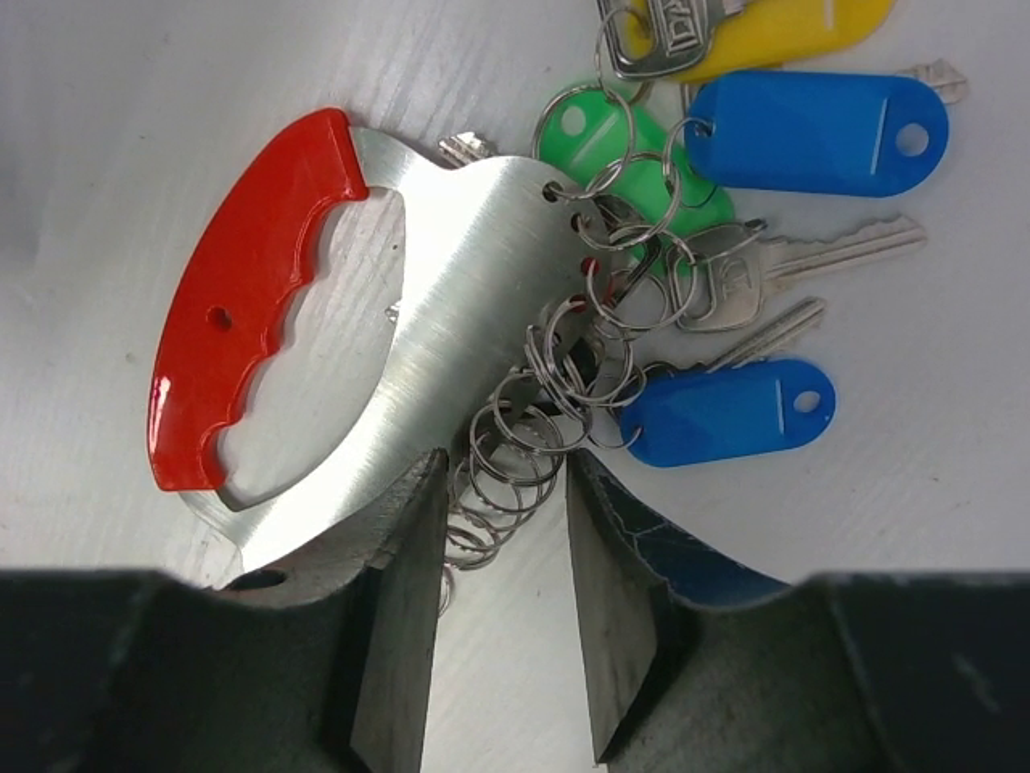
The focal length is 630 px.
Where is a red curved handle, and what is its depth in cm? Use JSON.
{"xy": [255, 256], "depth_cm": 15.0}
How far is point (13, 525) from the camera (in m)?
0.201
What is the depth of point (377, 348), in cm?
15.8
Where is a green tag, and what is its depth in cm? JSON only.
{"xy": [585, 137], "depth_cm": 13.1}
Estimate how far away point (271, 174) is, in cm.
14.3
